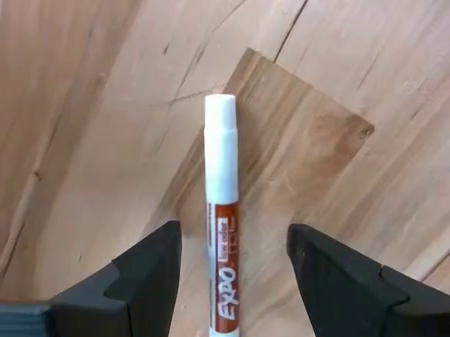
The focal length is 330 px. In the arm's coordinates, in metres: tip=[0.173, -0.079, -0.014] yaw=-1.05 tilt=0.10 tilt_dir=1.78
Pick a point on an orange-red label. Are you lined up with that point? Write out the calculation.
Orange-red label: pixel (227, 260)
Spot straight below the gripper: (244, 240)
Error right in the picture ≈ -0.005 m
Error up in the picture ≈ -0.003 m
Picture right, in the arm's axes = (cos(yaw), sin(yaw)) = (cos(-1.05), sin(-1.05)) = (0.498, -0.867)
Picture up, in the arm's axes = (-sin(yaw), cos(yaw)) = (0.867, 0.498)
Move = error right × picture right + error up × picture up = -0.005 × (0.498, -0.867) + (-0.003) × (0.867, 0.498) = (-0.005, 0.003) m
Target = tip + move = (0.173, -0.079) + (-0.005, 0.003) = (0.168, -0.076) m
Length of the move = √((-0.005)² + 0.003²) = 0.006 m
Lined up (within 0.02 m)? 0.006 < 0.02, so yes
